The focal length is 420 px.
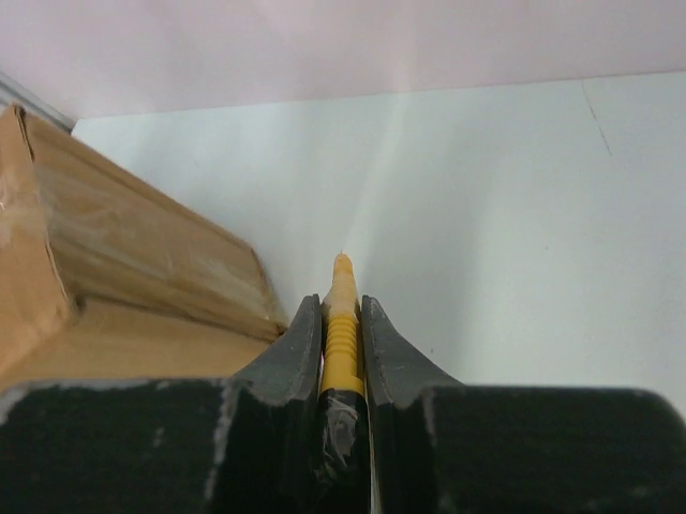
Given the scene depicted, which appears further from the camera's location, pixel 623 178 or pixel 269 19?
pixel 269 19

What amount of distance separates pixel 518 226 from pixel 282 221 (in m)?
0.207

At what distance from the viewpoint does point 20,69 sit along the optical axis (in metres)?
0.533

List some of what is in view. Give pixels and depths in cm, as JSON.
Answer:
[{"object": "yellow knife", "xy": [340, 281], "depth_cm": 14.7}]

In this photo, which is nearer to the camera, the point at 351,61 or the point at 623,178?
the point at 623,178

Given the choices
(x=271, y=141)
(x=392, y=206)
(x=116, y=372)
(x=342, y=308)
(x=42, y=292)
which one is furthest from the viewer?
(x=271, y=141)

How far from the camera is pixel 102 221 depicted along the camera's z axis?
18.8 centimetres

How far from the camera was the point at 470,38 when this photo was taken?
1.105ft

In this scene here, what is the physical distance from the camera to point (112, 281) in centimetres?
16.7

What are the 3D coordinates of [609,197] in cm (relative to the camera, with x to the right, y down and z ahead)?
(18.2, -4.3, 28.9)

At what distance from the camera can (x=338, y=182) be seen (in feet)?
1.271

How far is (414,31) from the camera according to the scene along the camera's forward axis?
0.344 metres

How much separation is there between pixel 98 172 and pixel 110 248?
6.1cm

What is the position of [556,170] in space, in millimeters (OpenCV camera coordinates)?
(156, -67, 311)

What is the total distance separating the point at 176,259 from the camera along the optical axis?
22.2 cm

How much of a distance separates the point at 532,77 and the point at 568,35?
0.145 feet

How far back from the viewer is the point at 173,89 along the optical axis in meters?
0.494

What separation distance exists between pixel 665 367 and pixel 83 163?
1.103 ft
